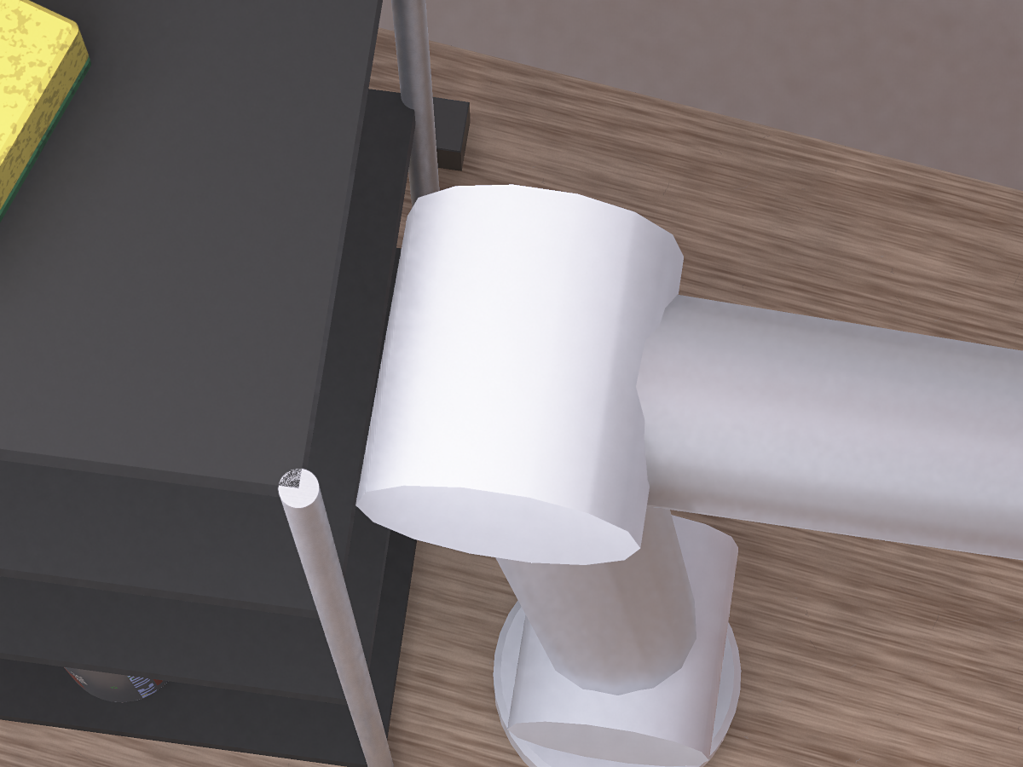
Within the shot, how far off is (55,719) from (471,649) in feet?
0.75

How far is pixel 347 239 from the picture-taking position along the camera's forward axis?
3.888 feet

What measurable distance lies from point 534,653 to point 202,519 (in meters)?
0.30

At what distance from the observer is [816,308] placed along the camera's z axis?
1624mm

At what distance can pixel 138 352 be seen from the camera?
0.96m

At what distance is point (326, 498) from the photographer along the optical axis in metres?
1.15

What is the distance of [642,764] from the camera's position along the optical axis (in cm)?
146.7

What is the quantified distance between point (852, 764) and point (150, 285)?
27.81 inches

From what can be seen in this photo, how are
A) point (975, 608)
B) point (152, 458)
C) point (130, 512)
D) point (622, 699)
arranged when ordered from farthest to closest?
point (975, 608)
point (622, 699)
point (130, 512)
point (152, 458)

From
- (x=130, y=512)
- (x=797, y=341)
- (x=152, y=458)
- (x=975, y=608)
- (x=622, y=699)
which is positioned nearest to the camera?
(x=152, y=458)

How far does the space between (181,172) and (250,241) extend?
3.5 cm

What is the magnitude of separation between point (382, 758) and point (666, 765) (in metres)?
0.15

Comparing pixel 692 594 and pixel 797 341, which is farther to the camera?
pixel 692 594

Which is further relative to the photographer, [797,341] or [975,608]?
[975,608]

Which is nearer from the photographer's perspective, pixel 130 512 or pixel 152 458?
pixel 152 458

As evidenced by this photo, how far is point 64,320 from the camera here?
960mm

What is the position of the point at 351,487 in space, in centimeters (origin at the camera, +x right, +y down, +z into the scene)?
(-6.5, 4.2, 115.5)

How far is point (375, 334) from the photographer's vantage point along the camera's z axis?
3.849ft

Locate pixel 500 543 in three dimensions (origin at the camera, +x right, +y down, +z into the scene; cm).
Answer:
(-0.4, 5.8, 103.3)

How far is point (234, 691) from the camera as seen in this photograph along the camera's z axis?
154.6cm

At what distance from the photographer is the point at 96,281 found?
96.4cm

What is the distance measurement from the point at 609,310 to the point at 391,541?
1.974ft

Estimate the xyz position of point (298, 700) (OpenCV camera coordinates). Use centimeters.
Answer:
(-11.6, 17.2, 154.5)
